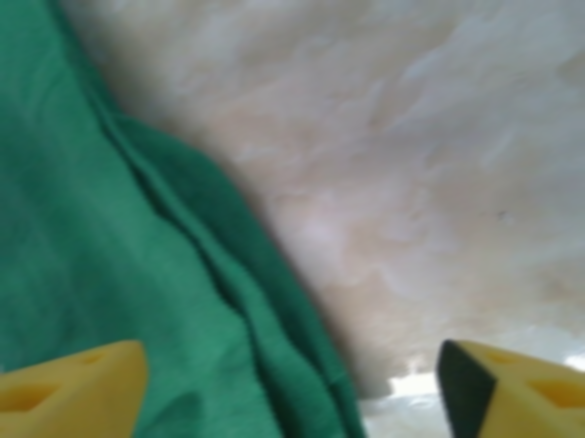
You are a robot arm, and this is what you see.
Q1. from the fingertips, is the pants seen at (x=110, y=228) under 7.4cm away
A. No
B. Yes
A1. A

